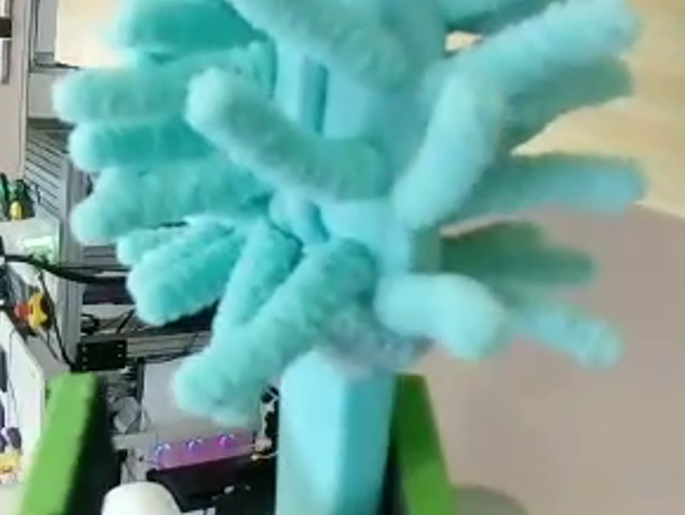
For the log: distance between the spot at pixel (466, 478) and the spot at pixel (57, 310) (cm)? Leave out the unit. 170.2
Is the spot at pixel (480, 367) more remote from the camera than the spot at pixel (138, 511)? nope
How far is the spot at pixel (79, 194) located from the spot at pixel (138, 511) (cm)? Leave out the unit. 139.6
